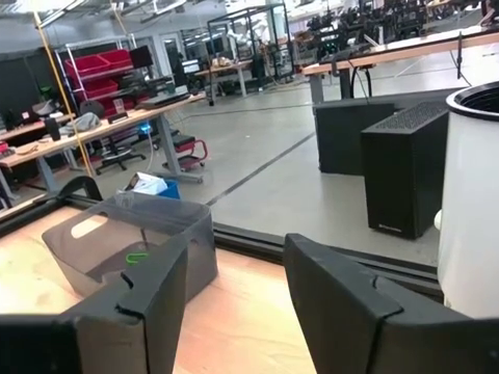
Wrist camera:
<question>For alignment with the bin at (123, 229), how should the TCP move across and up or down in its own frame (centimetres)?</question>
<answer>left 12.9, down 17.4</answer>
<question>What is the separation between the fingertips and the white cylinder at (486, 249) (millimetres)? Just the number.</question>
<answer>101</answer>
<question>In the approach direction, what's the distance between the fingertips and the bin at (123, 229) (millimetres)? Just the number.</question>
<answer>351</answer>
